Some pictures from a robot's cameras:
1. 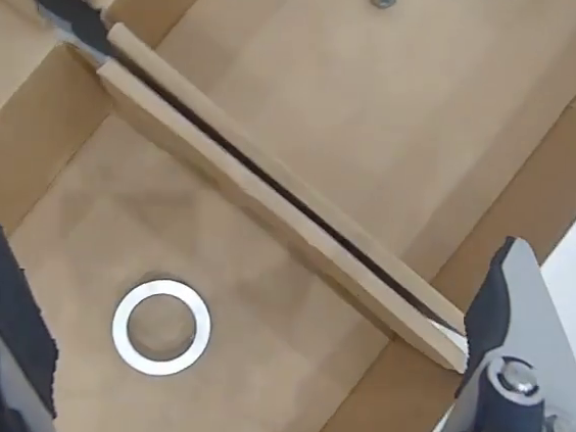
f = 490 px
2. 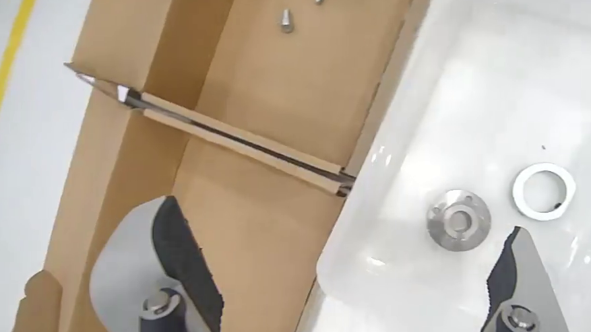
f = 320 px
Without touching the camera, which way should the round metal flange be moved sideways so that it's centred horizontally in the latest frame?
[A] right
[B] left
B

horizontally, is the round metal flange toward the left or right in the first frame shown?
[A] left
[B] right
A

